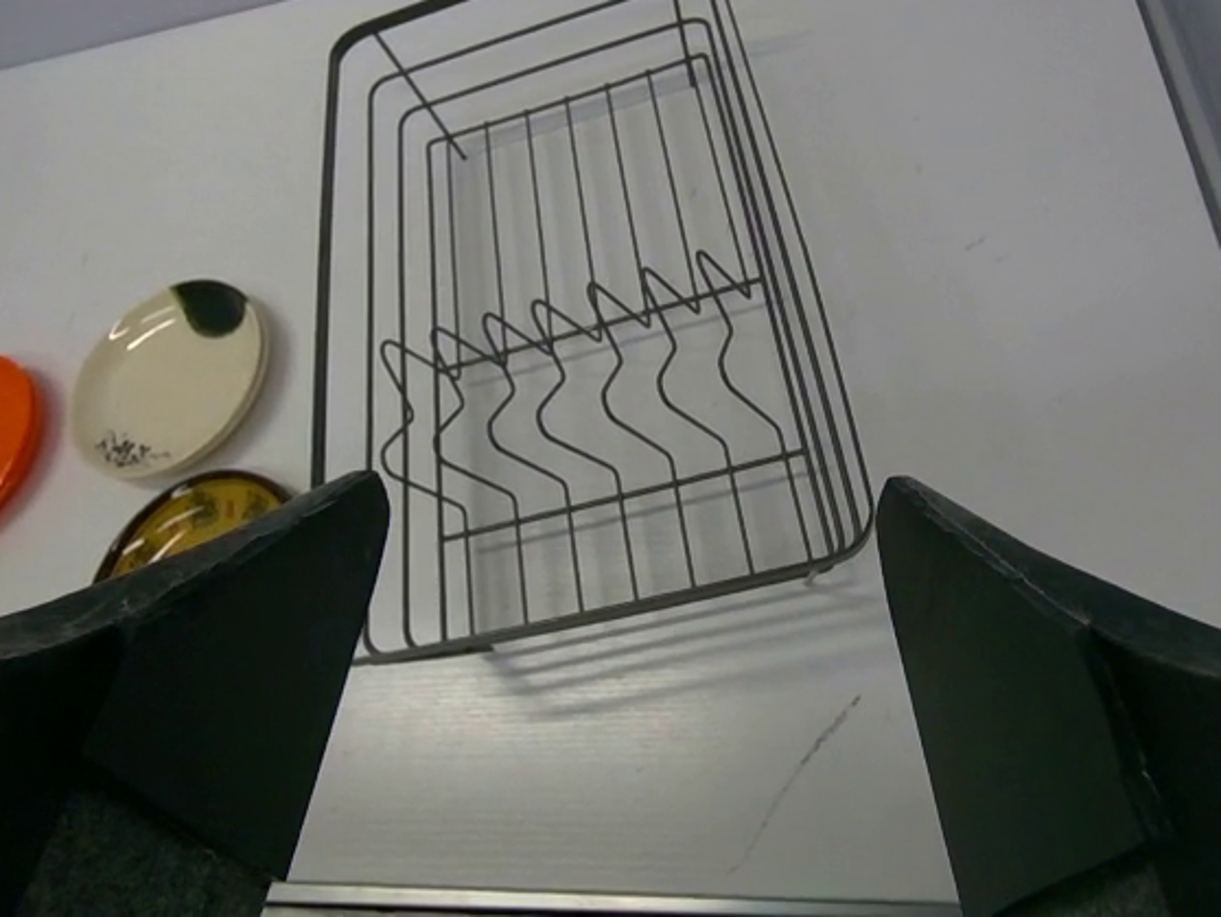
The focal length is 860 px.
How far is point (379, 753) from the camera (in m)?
0.46
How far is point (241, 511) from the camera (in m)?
0.53
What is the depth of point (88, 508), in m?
0.58
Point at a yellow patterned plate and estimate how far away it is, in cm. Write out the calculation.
Location: (206, 506)
Edge pixels: (109, 548), (268, 479)
Apparent size = √((268 - 109)² + (548 - 479)²) = 173 px
Actual size ≈ 11.2 cm
Distance from the camera = focal length · actual size / apparent size = 860 · 11.2 / 173 = 55.7 cm
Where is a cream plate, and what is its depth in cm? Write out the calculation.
Location: (167, 386)
Edge pixels: (89, 461), (249, 302)
Apparent size = √((249 - 89)² + (461 - 302)²) = 226 px
Actual size ≈ 15.0 cm
Distance from the camera = focal length · actual size / apparent size = 860 · 15.0 / 226 = 57.1 cm
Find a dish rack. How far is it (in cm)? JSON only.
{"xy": [576, 353], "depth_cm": 53.2}
